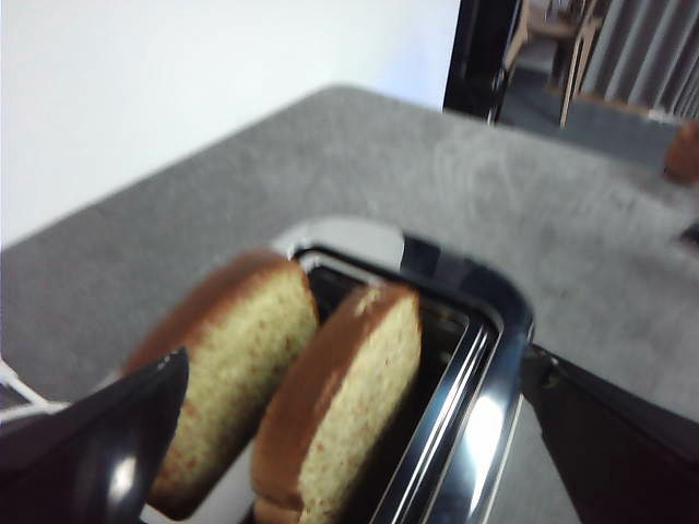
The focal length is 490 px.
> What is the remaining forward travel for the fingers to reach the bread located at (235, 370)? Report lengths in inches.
For the fingertips to be even with the bread located at (235, 370), the arm must advance 2.5 inches.
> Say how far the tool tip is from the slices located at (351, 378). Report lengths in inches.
Straight-line range from the fingertips to the slices located at (351, 378): 1.8 inches.
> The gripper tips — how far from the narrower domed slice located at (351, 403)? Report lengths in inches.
Measured at the fingertips, my distance to the narrower domed slice located at (351, 403) is 2.2 inches.
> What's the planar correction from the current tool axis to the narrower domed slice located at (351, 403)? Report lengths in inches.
Aligning the claw with the narrower domed slice located at (351, 403) in the gripper frame takes 0.1 inches left and 1.6 inches down.
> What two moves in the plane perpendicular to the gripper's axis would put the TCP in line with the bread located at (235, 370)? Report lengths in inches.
The alignment correction needed for the bread located at (235, 370) in the gripper frame is 2.0 inches left and 1.7 inches down.
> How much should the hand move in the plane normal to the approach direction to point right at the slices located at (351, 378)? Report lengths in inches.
To center the slices located at (351, 378) on the tool axis, the gripper moves 0.1 inches left and 1.1 inches down.
